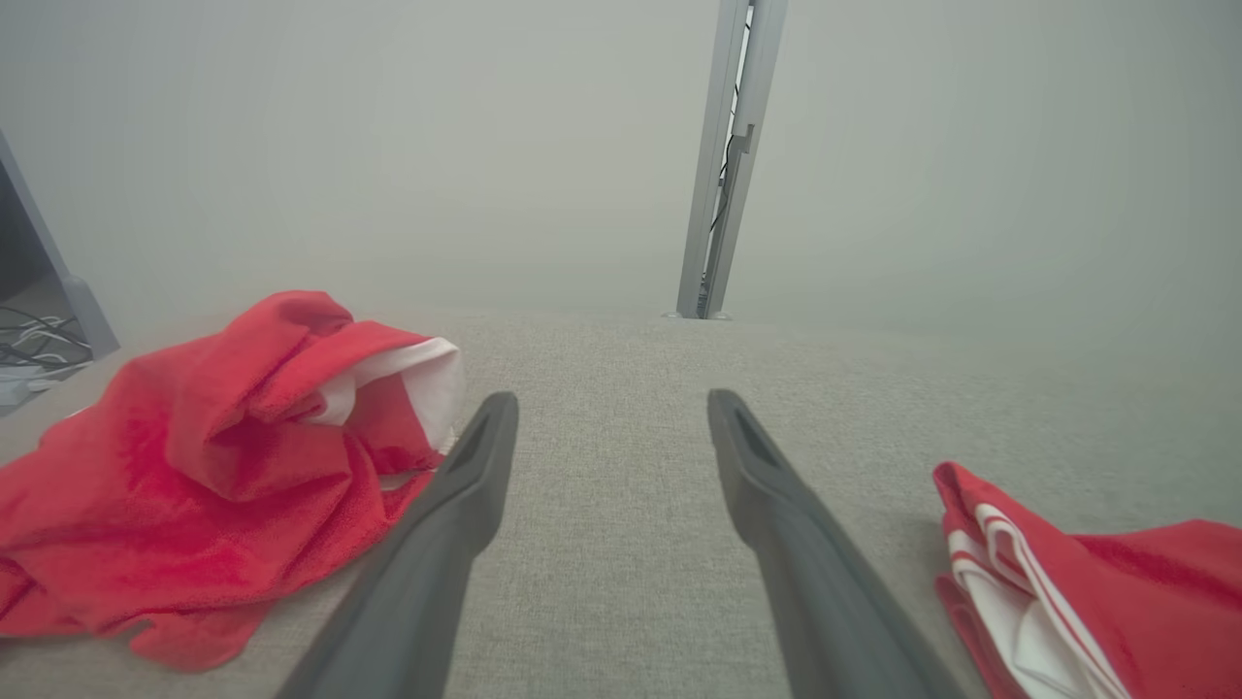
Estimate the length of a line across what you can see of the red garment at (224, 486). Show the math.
True size ≈ 10.1 cm
Edges: (126, 364), (304, 586)
Size in pixels = √((304 - 126)² + (586 - 364)²) = 285 px
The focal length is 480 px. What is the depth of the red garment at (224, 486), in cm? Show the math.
Depth = focal length × true size / size in pixels = 480 × 10.1 / 285 = 17.0 cm
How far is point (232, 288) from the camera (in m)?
0.675
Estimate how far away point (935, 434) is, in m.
0.287
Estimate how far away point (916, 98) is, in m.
0.570
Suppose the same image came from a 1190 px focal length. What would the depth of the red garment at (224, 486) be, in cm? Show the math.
Depth = focal length × true size / size in pixels = 1190 × 10.1 / 285 = 42.2 cm
